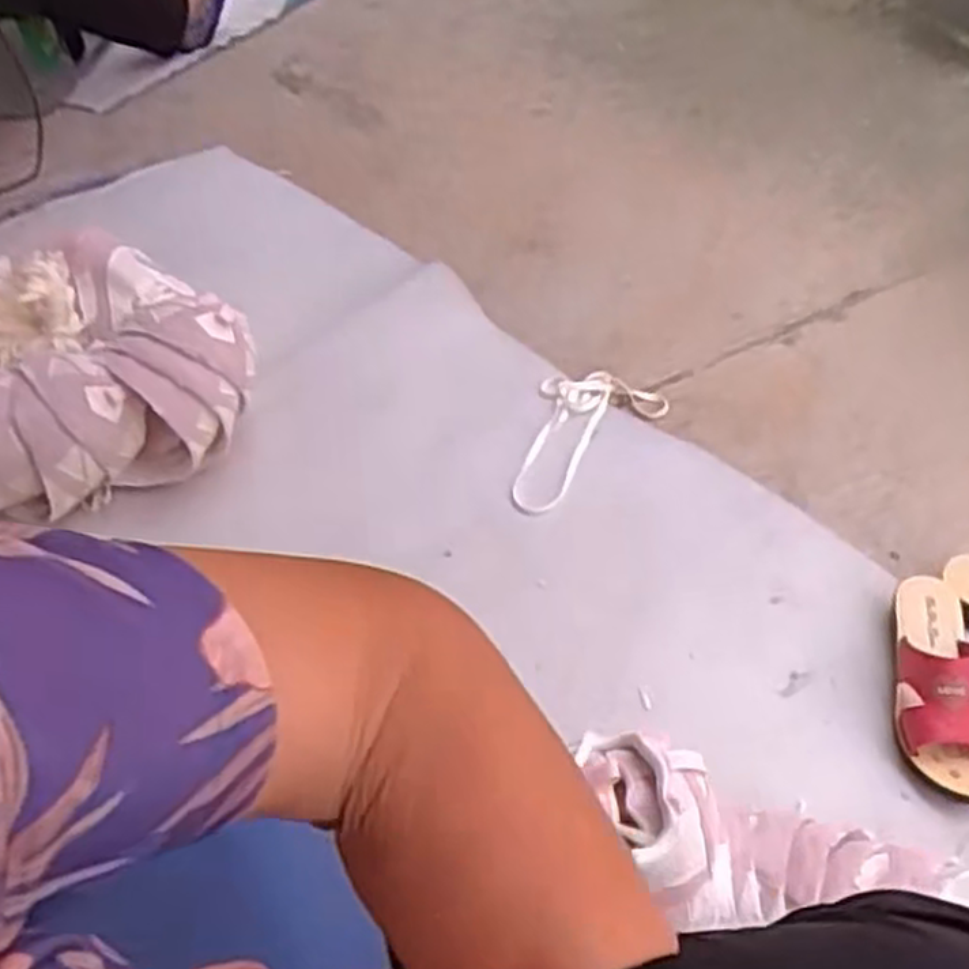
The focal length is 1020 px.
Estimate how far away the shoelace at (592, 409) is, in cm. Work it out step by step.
Edge pixels: (514, 508), (656, 391)
Physical size ≈ 21.9 cm
Size in the image = √((656 − 514)² + (508 − 391)²) = 184 px
Distance = focal length × physical size ÷ size in the image = 1020 × 21.9 ÷ 184 = 121.4 cm
